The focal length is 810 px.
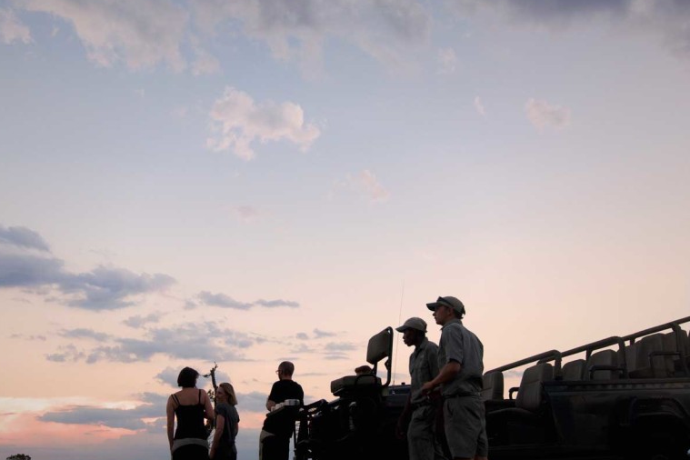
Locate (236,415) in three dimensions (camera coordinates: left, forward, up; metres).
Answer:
(1.38, 10.23, -2.37)

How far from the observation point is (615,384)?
9.55 metres

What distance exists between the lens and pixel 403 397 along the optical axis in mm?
8932

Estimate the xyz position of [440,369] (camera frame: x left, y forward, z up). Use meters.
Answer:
(-0.87, 7.40, -1.28)

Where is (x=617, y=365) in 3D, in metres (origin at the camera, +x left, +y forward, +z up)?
(-3.51, 10.55, -1.76)

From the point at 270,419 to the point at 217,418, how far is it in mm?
770

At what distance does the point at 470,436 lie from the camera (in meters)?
7.11

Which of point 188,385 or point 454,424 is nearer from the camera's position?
point 454,424

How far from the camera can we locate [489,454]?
8900 millimetres

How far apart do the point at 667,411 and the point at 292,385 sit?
4377 mm

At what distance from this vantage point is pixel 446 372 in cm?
719

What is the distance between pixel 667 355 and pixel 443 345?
14.4ft

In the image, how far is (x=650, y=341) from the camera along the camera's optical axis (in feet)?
35.0

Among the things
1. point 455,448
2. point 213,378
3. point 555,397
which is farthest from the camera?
point 213,378

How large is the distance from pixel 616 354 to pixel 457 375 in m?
4.57

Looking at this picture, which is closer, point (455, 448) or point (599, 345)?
point (455, 448)

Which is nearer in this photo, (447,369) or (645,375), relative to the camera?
(447,369)

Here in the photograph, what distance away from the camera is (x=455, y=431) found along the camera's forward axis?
7.14 metres

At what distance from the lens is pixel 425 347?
26.2ft

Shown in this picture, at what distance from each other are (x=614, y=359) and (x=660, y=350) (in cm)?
65

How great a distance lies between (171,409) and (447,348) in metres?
3.82

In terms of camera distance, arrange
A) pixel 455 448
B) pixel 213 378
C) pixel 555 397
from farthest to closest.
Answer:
pixel 213 378 > pixel 555 397 > pixel 455 448

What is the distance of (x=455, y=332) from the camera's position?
7.34 metres
